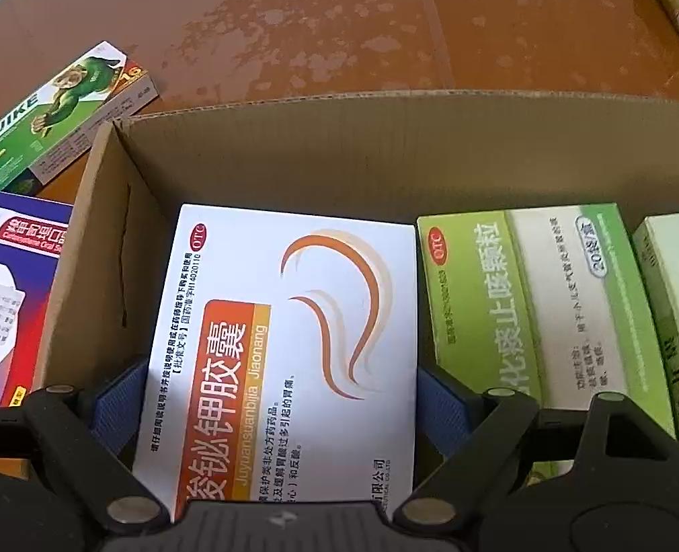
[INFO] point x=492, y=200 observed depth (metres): 0.19
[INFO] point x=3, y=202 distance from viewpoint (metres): 0.24
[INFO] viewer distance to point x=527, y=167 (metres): 0.17
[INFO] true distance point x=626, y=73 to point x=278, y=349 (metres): 0.32
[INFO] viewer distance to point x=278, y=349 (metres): 0.13
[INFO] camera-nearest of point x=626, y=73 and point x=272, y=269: point x=272, y=269
